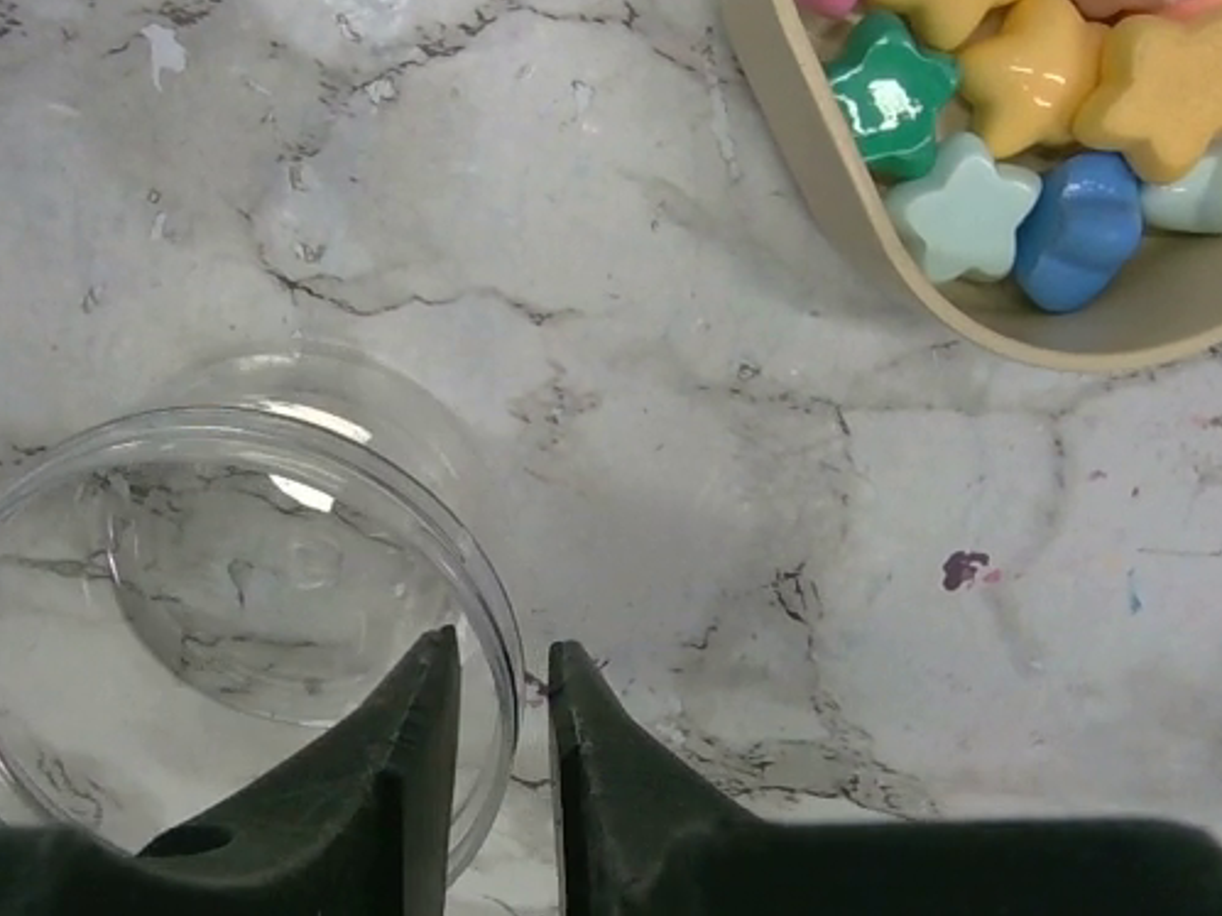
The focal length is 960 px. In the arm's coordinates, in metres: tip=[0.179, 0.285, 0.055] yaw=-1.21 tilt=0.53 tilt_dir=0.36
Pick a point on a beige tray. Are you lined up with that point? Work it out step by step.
Beige tray: at (1196, 290)
Spot straight below the gripper: (513, 568)
Gap right in the picture ≈ 0.103 m
Gap up in the picture ≈ 0.054 m
Picture right, in the arm's axes = (cos(yaw), sin(yaw)) = (cos(-1.21), sin(-1.21)) = (0.353, -0.936)
Picture up, in the arm's axes = (-sin(yaw), cos(yaw)) = (0.936, 0.353)
Move = gap right × picture right + gap up × picture up = 0.103 × (0.353, -0.936) + 0.054 × (0.936, 0.353) = (0.087, -0.077) m
Goal = tip + move = (0.179, 0.285) + (0.087, -0.077) = (0.266, 0.208) m
Distance to move = √(0.087² + (-0.077)²) = 0.116 m
Lined up (within 0.02 m)? 0.116 ≥ 0.02, so no
